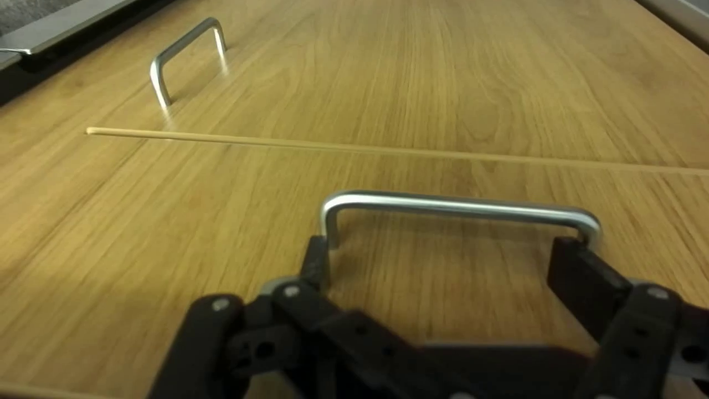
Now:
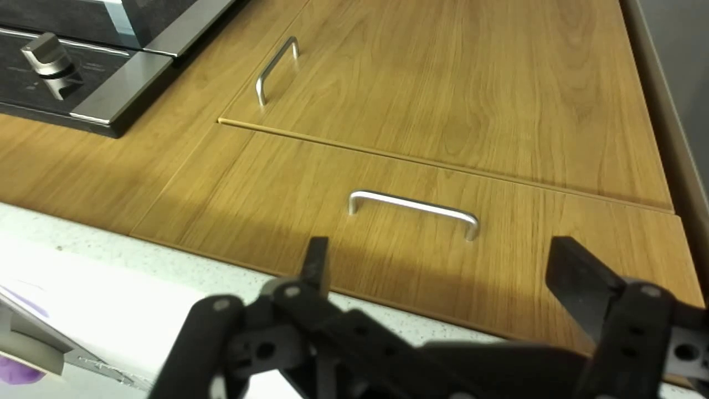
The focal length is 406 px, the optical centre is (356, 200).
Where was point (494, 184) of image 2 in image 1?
[572, 173]
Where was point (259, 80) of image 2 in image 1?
[154, 63]
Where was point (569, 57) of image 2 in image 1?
[588, 26]
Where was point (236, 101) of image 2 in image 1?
[122, 105]
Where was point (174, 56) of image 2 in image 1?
[24, 53]
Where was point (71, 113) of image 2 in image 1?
out of view
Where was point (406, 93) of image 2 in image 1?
[388, 75]
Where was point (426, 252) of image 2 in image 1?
[503, 309]
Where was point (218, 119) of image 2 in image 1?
[87, 130]
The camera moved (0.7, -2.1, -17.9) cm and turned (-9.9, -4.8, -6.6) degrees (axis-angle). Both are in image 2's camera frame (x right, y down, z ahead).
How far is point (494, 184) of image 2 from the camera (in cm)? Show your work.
Match in image 1: (572, 173)
Lens distortion: small
With the camera's turn undone = (572, 173) rotated by (9.9, 4.8, 6.6) degrees = (629, 127)
Parallax in x = 629 − 494 = 135 px
Pixels from centre = 629 − 356 = 273 px
Depth = (focal length × move right − pixels from centre × move ahead) ÷ parallax = (406 × 0.7 − 273 × (-17.9)) ÷ 135 = (284.2 − (-4886.7)) ÷ 135 = 5170.9 ÷ 135 = 38.3 cm
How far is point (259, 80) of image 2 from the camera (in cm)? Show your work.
Match in image 1: (154, 63)
Lens distortion: small
With the camera's turn undone = (154, 63) rotated by (9.9, 4.8, 6.6) degrees = (202, -36)
Parallax in y = -36 − 80 = -116 px
Pixels from centre = -36 − 200 = -236 px
Depth = (focal length × move down − pixels from centre × move ahead) ÷ parallax = (406 × (-2.1) − (-236) × (-17.9)) ÷ (-116) = (-852.6 − 4224.4) ÷ (-116) = -5077 ÷ (-116) = 43.8 cm
